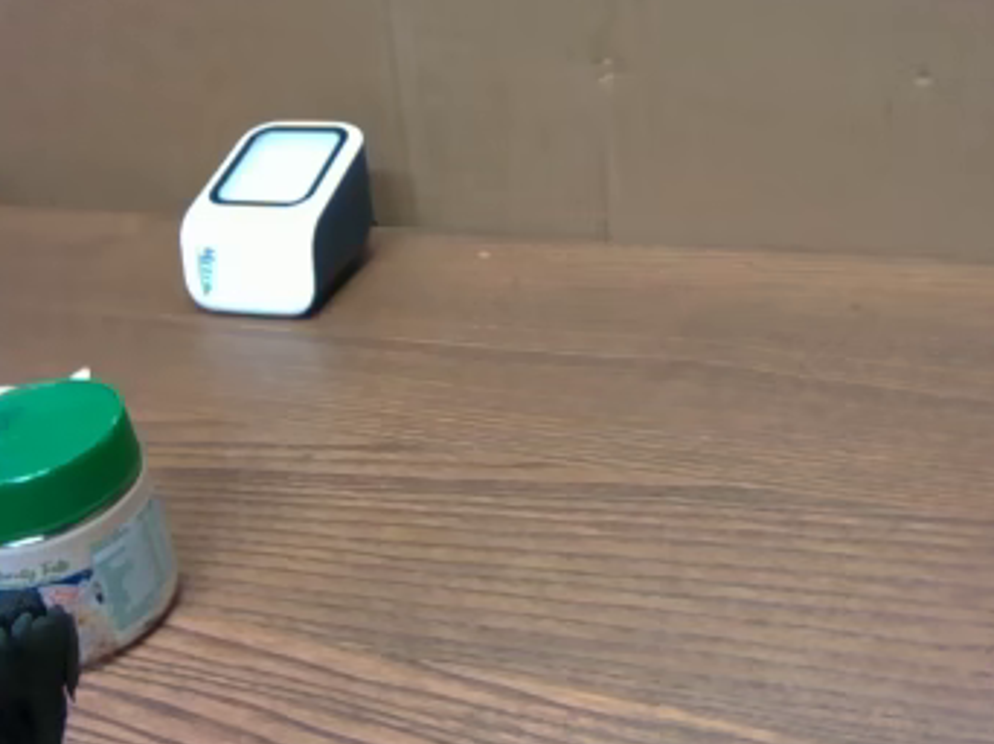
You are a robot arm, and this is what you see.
How far do the fingertips need to slide left or right to match up with the jar? Report lengths in centimeters. 16.7 left
From the fingertips, how far forward (along the gripper axis) is the jar? Report lengths in centimeters. Leave out the unit. 17.4
